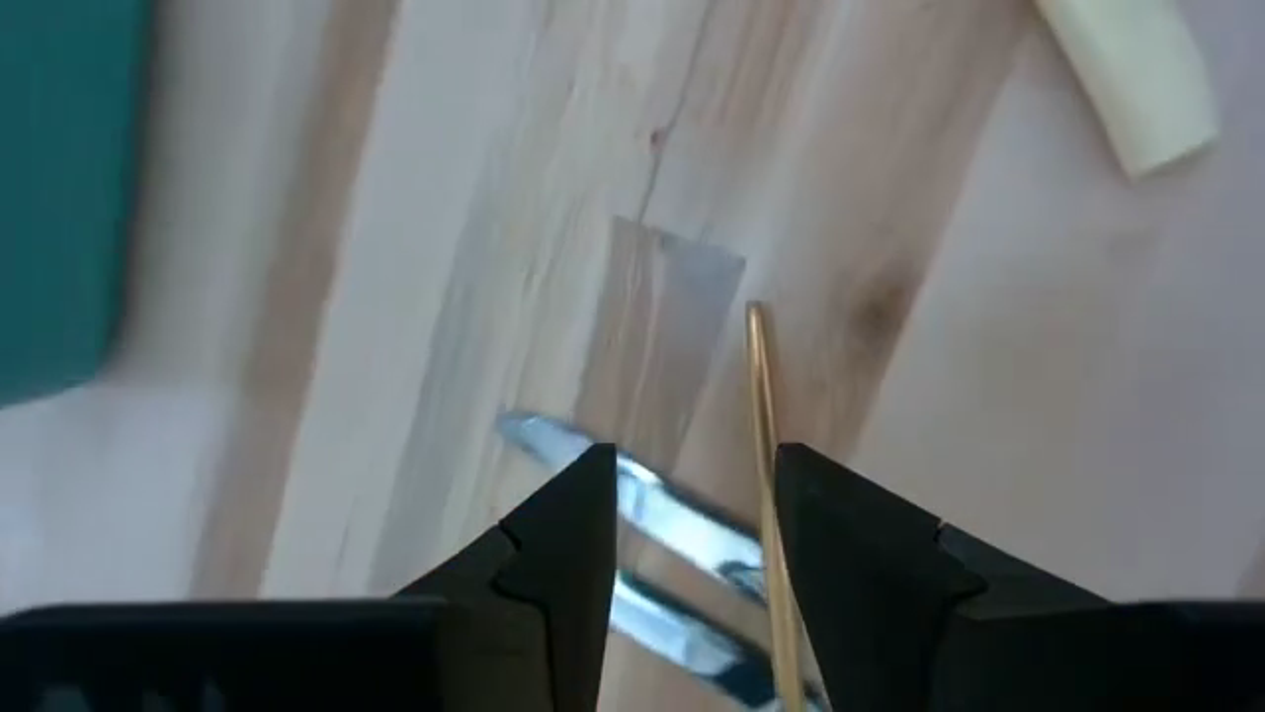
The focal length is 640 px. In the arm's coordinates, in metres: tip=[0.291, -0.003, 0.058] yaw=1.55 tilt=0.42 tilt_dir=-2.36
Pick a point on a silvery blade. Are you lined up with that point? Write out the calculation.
Silvery blade: at (663, 509)
Going straight down, the gripper lands at: (754, 416)
Error right in the image ≈ -0.026 m
Error up in the image ≈ -0.029 m
Image right, in the arm's axes = (cos(yaw), sin(yaw)) = (cos(1.55), sin(1.55)) = (0.021, 1.000)
Image up, in the arm's axes = (-sin(yaw), cos(yaw)) = (-1.000, 0.021)
Move = error right × image right + error up × image up = -0.026 × (0.021, 1.000) + (-0.029) × (-1.000, 0.021) = (0.028, -0.027) m
New position = tip + move = (0.291, -0.003) + (0.028, -0.027) = (0.319, -0.030) m
Distance to move = √(0.028² + (-0.027)²) = 0.039 m
Lined up (within 0.02 m)? 0.039 ≥ 0.02, so no
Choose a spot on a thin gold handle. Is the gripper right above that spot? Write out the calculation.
Thin gold handle: at (761, 428)
Going straight down, the gripper lands at: (754, 416)
Error right in the image ≈ 0.001 m
Error up in the image ≈ -0.003 m
Image right, in the arm's axes = (cos(yaw), sin(yaw)) = (cos(1.55), sin(1.55)) = (0.021, 1.000)
Image up, in the arm's axes = (-sin(yaw), cos(yaw)) = (-1.000, 0.021)
Move = error right × image right + error up × image up = 0.001 × (0.021, 1.000) + (-0.003) × (-1.000, 0.021) = (0.003, 0.001) m
New position = tip + move = (0.291, -0.003) + (0.003, 0.001) = (0.294, -0.002) m
Distance to move = √(0.003² + 0.001²) = 0.003 m
Lined up (within 0.02 m)? 0.003 < 0.02, so yes
